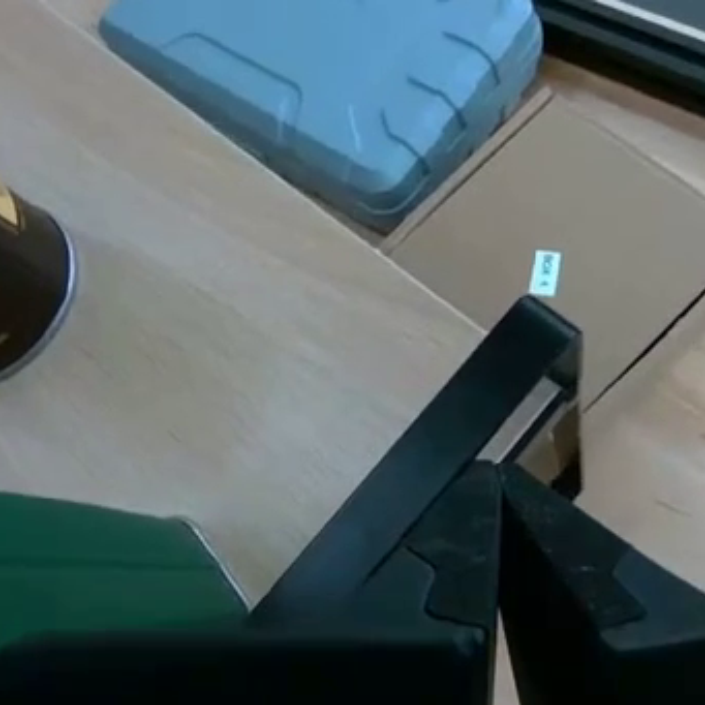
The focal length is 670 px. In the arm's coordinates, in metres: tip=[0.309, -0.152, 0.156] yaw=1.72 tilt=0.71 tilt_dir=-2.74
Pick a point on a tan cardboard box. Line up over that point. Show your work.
Tan cardboard box: pixel (610, 247)
Where the gripper would land: (550, 556)
Gap right in the picture ~ 0.029 m
Gap up in the picture ~ 0.105 m
Picture right, in the arm's axes = (cos(yaw), sin(yaw)) = (cos(1.72), sin(1.72)) = (-0.149, 0.989)
Picture up, in the arm's axes = (-sin(yaw), cos(yaw)) = (-0.989, -0.149)
Move = gap right * picture right + gap up * picture up = 0.029 * (-0.149, 0.989) + 0.105 * (-0.989, -0.149) = (-0.108, 0.013) m
Target = tip + move = (0.309, -0.152) + (-0.108, 0.013) = (0.201, -0.139) m
Distance to move = sqrt((-0.108)**2 + 0.013**2) = 0.109 m
Lined up already (within 0.02 m)? 0.109 >= 0.02, so no
